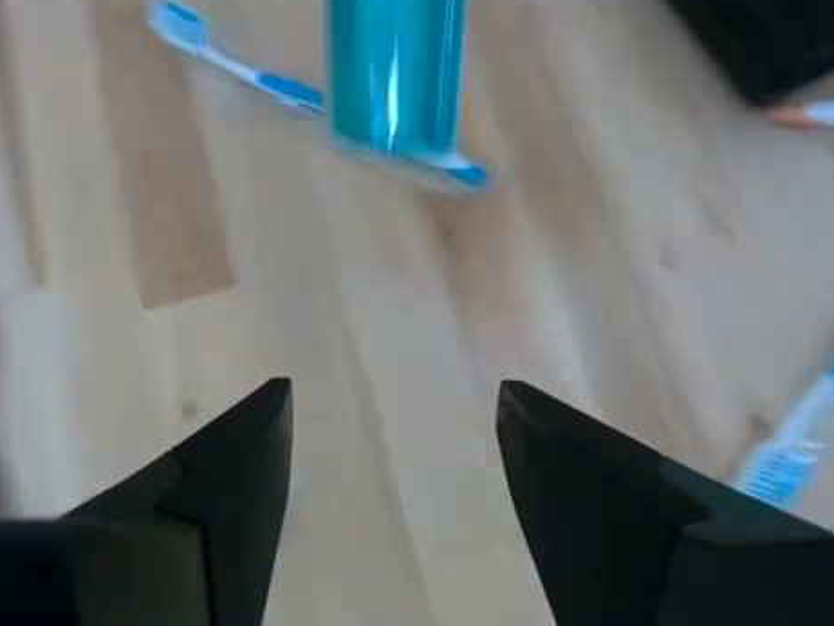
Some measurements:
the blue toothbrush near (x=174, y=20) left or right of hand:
Left.
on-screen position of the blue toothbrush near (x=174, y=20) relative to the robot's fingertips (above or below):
Above.
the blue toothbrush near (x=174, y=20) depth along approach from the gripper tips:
8.4 inches.
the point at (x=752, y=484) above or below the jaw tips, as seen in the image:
Below.
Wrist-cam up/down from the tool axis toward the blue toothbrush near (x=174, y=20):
Up.
